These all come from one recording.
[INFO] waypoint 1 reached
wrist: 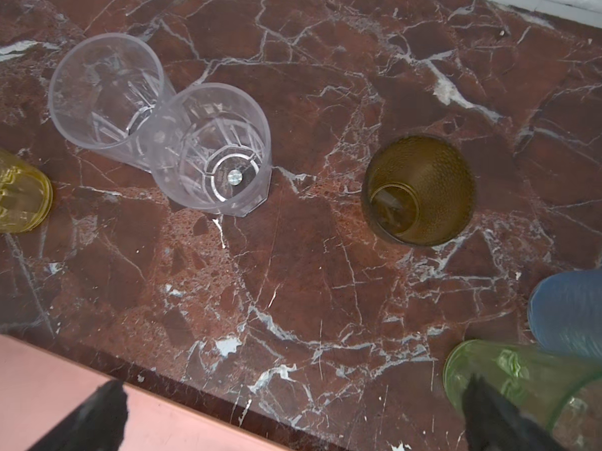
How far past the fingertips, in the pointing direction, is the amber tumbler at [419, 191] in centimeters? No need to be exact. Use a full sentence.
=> Along the gripper's pointing direction, the amber tumbler at [419, 191] lies ahead of the fingertips by 21 cm.
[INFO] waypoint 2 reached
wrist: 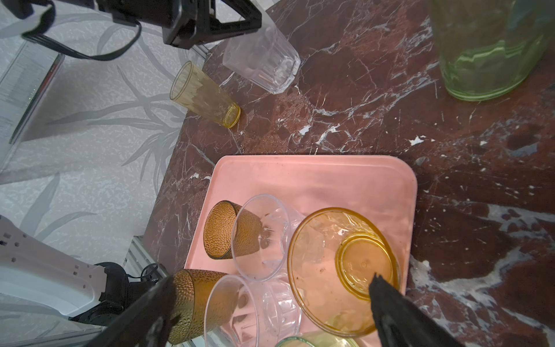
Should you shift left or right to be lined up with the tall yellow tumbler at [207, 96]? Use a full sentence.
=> To grasp the tall yellow tumbler at [207, 96], the jaws have to slide left.
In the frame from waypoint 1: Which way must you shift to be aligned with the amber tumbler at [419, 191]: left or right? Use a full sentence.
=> Relative to the gripper, the amber tumbler at [419, 191] is on the right.
